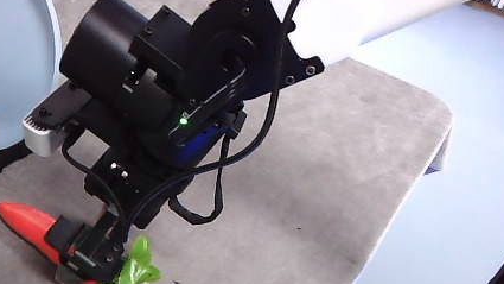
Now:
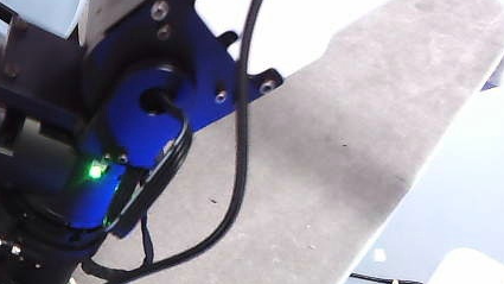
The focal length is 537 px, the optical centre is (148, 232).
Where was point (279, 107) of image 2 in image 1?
[237, 192]
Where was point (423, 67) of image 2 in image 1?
[369, 155]
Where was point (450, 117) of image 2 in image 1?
[395, 202]
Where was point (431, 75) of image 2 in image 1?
[376, 163]
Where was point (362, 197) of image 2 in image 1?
[317, 279]
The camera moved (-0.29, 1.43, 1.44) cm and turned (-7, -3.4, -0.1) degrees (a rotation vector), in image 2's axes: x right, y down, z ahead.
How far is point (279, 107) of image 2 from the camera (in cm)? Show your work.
In image 1: (237, 192)
Lens distortion: small
With the camera's turn undone = (237, 192) rotated by (7, 3.4, 0.1) degrees = (272, 124)
Disparity in y = 124 - 107 = 17 px
Pixels from centre = 124 - 232 = -108 px
Depth = (focal length * move down - pixels from centre * move ahead) / disparity = (537 * 1.43 - (-108) * 1.44) / 17 = (767.91 - (-155.52)) / 17 = 923.43 / 17 = 54.3 cm
